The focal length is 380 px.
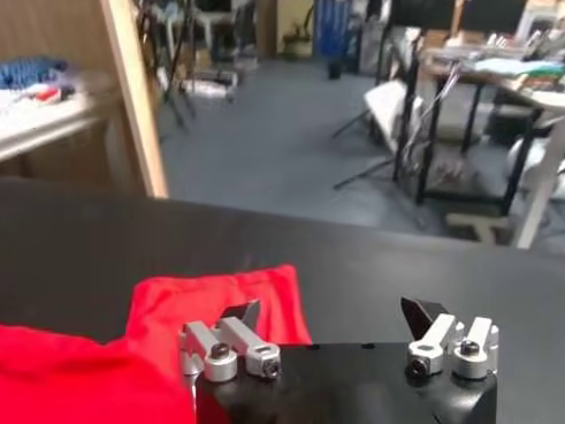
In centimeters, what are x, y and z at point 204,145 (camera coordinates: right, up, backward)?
(-61.3, 52.2, -306.7)

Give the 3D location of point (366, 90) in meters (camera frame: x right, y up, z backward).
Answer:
(1.101, 1.582, -4.884)

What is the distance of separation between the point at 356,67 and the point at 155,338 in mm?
6292

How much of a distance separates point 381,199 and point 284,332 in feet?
6.627

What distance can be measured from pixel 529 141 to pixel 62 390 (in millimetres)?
2161

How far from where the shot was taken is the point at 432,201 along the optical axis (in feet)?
7.213

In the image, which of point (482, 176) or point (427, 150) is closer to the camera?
point (427, 150)

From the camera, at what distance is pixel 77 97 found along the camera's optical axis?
0.977 m

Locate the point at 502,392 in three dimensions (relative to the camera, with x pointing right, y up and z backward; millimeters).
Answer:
(158, -130, -256)

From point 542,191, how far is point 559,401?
1.330 metres

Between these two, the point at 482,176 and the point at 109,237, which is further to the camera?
the point at 482,176

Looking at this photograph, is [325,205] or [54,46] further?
[325,205]

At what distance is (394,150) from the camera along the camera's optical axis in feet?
9.471

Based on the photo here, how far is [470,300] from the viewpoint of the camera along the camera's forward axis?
33.8 centimetres

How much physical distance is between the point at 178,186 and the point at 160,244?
6.928ft

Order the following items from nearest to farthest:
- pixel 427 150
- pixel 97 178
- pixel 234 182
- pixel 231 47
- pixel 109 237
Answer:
pixel 109 237, pixel 97 178, pixel 427 150, pixel 234 182, pixel 231 47

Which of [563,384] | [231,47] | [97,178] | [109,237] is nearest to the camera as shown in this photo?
[563,384]

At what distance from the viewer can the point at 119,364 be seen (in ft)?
0.890

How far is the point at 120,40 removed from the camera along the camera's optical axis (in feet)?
2.899

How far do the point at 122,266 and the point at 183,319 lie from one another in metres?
0.109

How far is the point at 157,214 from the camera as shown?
1.554ft

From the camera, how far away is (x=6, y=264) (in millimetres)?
392

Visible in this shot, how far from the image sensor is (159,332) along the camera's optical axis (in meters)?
0.297
